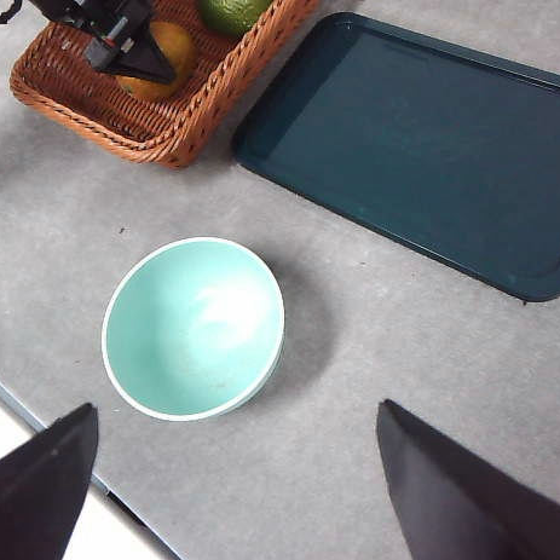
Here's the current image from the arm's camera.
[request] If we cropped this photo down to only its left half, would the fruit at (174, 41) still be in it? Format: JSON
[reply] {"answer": "yes"}
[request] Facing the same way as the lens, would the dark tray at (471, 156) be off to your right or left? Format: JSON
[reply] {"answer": "right"}
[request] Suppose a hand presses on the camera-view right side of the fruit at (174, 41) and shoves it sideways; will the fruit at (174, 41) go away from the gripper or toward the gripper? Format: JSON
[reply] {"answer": "away from the gripper"}
